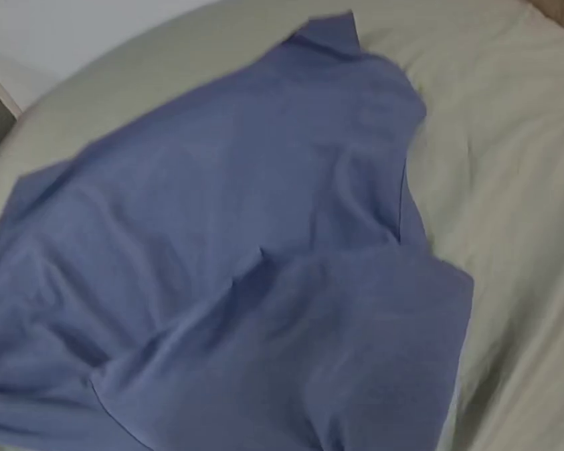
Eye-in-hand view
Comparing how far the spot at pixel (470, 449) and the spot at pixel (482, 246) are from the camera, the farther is the spot at pixel (482, 246).
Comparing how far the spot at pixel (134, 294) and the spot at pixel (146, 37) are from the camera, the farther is the spot at pixel (146, 37).
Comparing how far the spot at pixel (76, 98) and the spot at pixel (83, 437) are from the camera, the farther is the spot at pixel (76, 98).
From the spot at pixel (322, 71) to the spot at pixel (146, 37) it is 0.799 m.
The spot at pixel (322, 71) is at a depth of 0.420 m.
